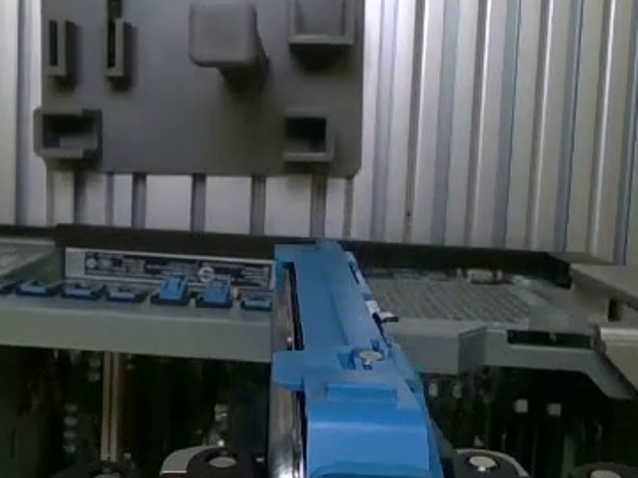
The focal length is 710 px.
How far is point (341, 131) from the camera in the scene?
0.448 meters

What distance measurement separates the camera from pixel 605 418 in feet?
1.367

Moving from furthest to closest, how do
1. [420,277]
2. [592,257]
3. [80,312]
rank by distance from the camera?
1. [592,257]
2. [420,277]
3. [80,312]

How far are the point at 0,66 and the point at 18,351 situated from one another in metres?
0.185

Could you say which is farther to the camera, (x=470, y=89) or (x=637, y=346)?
(x=470, y=89)

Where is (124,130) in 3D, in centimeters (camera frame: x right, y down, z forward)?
(-12.5, -7.0, 44.2)

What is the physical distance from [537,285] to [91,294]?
25.3 centimetres

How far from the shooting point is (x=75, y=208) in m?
0.450

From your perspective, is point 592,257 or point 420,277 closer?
point 420,277

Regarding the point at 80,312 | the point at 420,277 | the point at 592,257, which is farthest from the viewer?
the point at 592,257

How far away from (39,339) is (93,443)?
0.617 feet

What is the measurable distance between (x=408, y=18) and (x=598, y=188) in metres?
0.165

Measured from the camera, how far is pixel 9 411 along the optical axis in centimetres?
38.3

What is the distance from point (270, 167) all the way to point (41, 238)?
157mm

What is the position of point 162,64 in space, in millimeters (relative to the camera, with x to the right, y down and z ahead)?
(-100, -111, 438)

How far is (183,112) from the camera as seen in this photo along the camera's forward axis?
0.443m

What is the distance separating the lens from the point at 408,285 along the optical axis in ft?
1.290

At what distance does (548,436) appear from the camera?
0.467 meters

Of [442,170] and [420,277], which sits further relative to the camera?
[442,170]

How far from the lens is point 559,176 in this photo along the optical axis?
46.1 centimetres

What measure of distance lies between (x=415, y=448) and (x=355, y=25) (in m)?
0.371

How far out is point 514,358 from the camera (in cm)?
31.7

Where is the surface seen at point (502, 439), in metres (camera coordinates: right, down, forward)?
(0.117, 0.129, 0.466)
